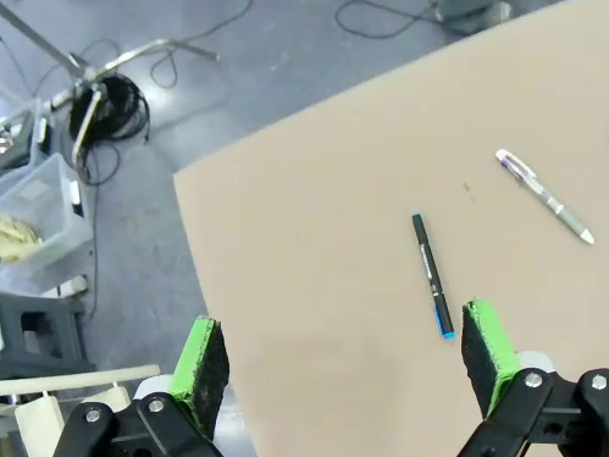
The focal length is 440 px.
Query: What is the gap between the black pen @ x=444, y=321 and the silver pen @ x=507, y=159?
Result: Approximately 105 millimeters.
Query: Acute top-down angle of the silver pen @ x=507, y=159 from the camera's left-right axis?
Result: Approximately 49°.
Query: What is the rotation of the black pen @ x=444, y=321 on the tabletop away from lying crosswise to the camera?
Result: Approximately 78°.
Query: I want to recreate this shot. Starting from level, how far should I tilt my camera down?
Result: Approximately 70°.
